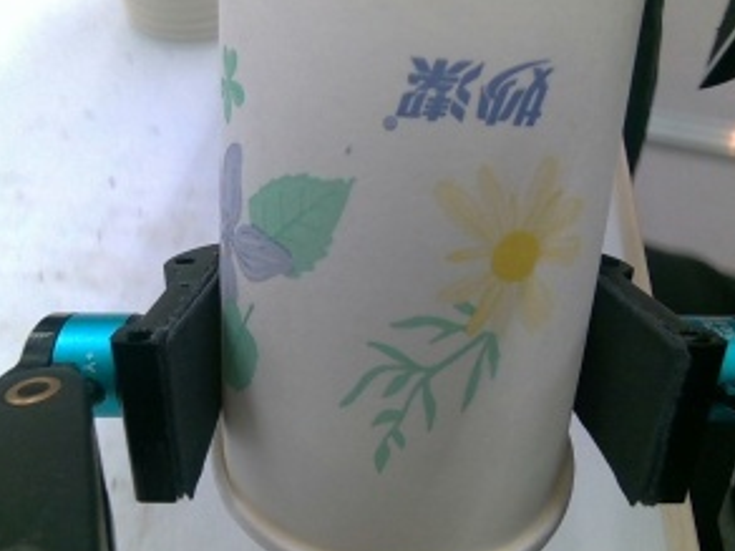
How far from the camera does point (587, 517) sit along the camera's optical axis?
0.15 meters

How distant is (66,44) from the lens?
0.862 ft

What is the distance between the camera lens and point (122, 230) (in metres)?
0.20

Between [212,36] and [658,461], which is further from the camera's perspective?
[212,36]

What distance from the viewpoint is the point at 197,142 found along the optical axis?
22.8cm

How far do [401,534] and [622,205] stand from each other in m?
0.18

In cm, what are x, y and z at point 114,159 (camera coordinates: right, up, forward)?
(-10.5, 4.8, 22.1)

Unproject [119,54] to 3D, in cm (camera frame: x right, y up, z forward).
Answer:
(-12.0, 10.8, 25.9)

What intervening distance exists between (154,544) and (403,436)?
0.11 metres

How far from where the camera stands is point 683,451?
0.241 ft

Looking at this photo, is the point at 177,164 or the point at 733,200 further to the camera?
the point at 733,200

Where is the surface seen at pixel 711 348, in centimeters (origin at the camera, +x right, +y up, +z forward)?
(4.0, -0.9, 6.6)

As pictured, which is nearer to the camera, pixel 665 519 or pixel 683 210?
pixel 665 519

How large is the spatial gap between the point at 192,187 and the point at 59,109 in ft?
0.27

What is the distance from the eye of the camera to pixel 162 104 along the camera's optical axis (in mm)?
241

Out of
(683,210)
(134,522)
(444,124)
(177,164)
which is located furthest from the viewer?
(683,210)

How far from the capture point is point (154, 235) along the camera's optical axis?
0.20 metres

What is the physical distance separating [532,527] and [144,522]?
110 millimetres

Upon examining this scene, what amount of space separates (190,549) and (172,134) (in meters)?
0.16

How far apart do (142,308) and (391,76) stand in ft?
0.51

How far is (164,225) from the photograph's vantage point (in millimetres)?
203

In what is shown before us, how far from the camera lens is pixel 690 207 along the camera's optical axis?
94.5cm

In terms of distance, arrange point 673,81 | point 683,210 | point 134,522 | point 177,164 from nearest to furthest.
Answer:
point 134,522, point 177,164, point 683,210, point 673,81
